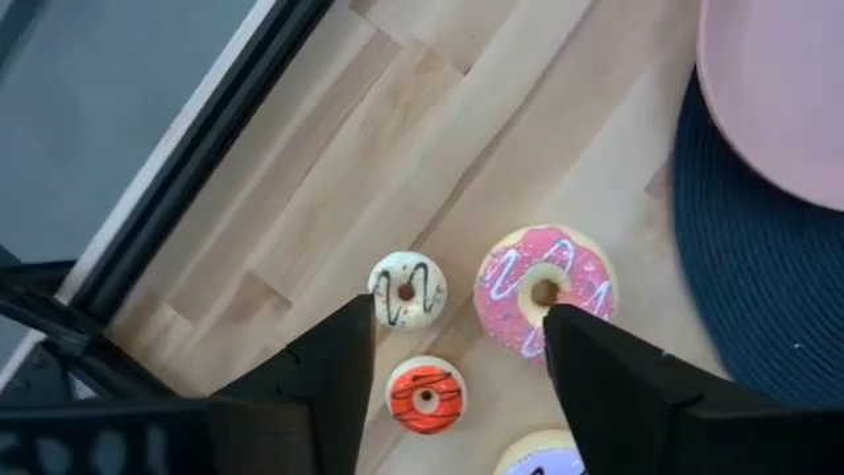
Do the jaws appear to the right of the pink donut at [546, 261]? True or false? false
In the picture, would the round pink plate at [769, 40] be moved right or left to get to the small red-orange donut at [426, 387]? left
Camera directions only: what left/right, up/down and forward/back move takes the pale donut at [409, 309] to the small red-orange donut at [426, 387]? Roughly is fine. right: 0.01m, down: 0.05m, forward: 0.00m
Down or up in the picture: which way must the small red-orange donut at [426, 387] go to end up at the pink donut at [546, 261]? up
Is advancing the gripper 0.07m too little to take its fingertips up to the pink donut at [546, 261]? True or false? true
up or down in the image to move the gripper away from the round pink plate at [769, 40]? down
